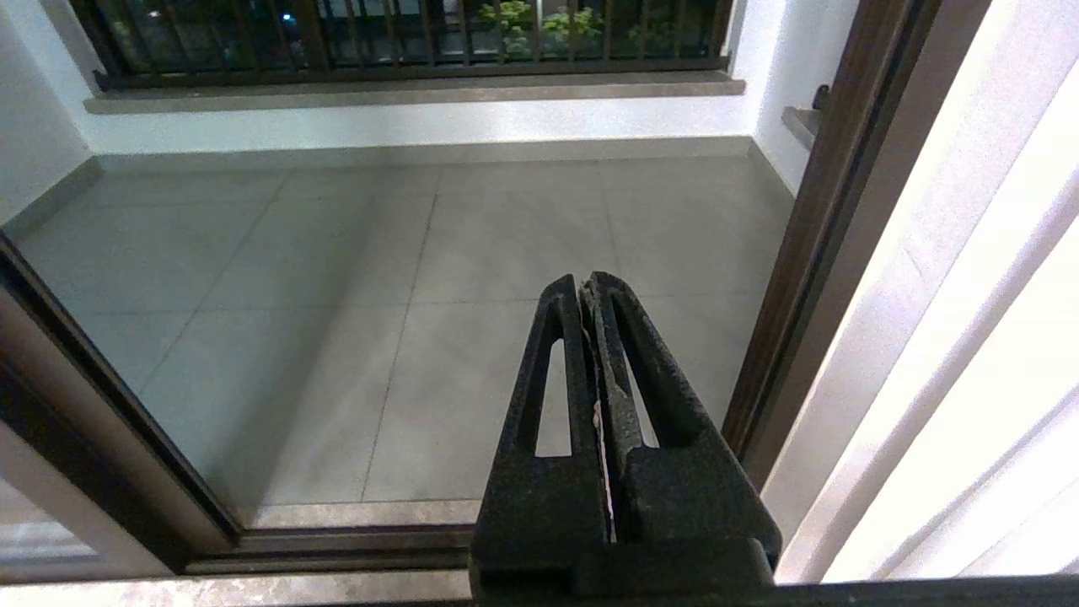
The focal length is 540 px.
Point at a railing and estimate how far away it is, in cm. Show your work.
Location: (170, 43)
Edges: (93, 44), (722, 44)
Apparent size = 722 − 93 = 629 px
Physical size ≈ 220.7 cm
Distance from the camera = focal length × physical size / apparent size = 540 × 220.7 / 629 = 189.5 cm
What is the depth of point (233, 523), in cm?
95.5
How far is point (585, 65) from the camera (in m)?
2.017
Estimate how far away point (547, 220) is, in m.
1.539
